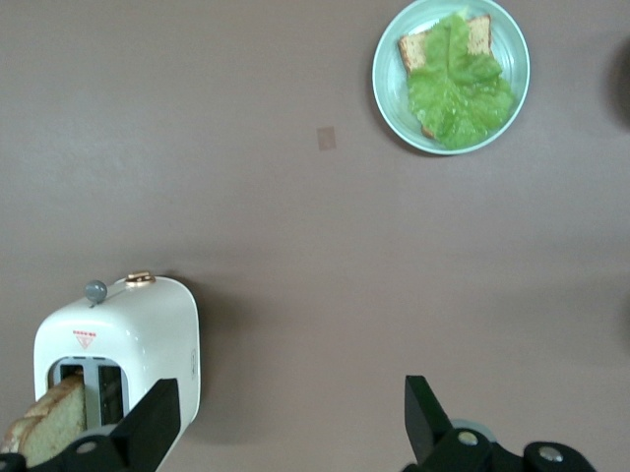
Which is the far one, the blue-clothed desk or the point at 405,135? no blue-clothed desk in view
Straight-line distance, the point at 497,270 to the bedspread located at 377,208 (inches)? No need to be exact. not in this picture
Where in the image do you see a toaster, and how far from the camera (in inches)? 118,353, 16 inches
